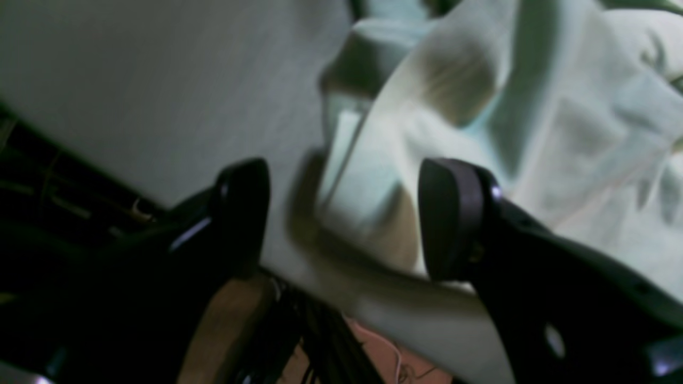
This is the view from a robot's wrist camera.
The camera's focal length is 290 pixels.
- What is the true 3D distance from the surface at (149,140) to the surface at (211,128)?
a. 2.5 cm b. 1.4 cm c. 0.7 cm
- a
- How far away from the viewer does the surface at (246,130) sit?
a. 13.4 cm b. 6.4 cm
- a
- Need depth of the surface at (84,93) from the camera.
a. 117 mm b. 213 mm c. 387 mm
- a
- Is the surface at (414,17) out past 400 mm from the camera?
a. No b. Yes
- a
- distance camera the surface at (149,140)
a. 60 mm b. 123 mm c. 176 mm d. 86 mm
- b
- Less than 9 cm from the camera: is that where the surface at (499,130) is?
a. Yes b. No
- b
